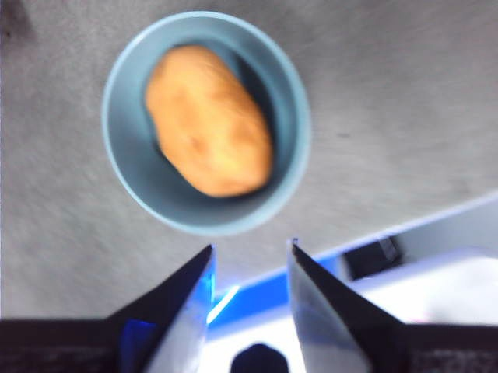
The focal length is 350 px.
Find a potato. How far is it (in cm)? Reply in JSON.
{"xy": [208, 120], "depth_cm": 20.3}
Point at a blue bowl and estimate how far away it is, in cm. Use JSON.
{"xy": [132, 183], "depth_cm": 22.9}
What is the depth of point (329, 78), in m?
0.232
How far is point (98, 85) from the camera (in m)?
0.272
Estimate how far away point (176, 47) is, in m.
0.217
